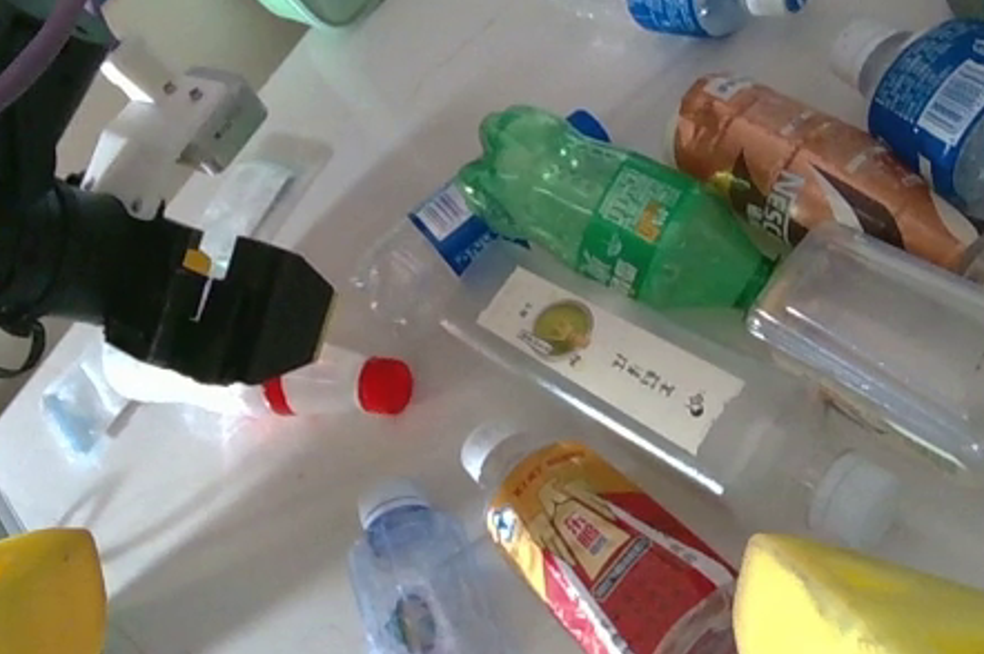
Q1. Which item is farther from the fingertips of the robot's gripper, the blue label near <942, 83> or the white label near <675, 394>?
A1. The blue label

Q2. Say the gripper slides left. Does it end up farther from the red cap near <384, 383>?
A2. No

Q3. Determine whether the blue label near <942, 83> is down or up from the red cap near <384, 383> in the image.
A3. Up

